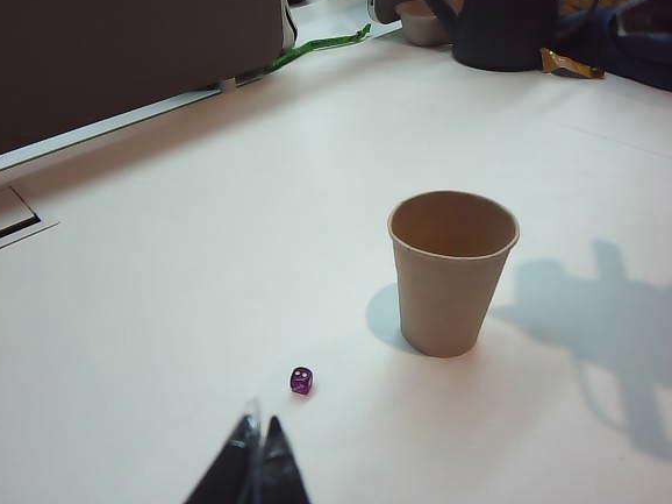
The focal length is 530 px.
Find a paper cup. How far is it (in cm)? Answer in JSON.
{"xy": [451, 272], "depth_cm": 29.7}
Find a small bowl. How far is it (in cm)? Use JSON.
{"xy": [428, 21], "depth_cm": 84.6}
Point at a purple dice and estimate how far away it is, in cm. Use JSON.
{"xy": [300, 382], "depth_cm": 33.2}
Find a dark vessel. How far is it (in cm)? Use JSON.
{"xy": [504, 5], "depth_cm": 73.3}
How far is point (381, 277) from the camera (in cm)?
42.3
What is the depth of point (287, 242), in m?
0.465
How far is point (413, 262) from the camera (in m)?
0.307
